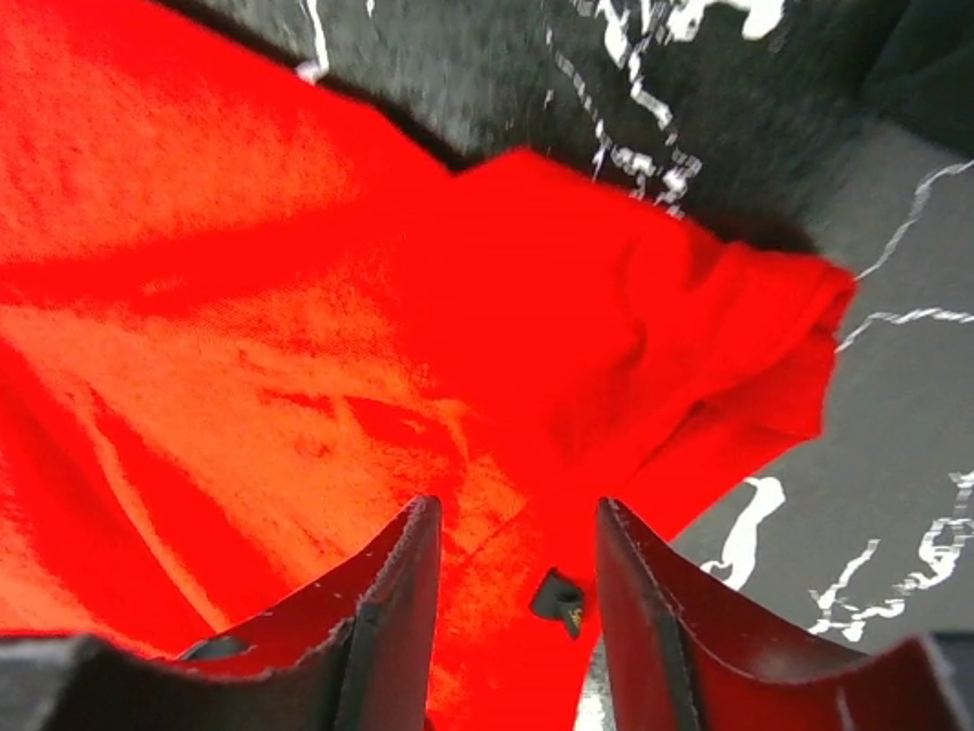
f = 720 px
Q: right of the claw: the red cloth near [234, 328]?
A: No.
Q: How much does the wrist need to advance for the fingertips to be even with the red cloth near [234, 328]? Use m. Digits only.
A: 0.043
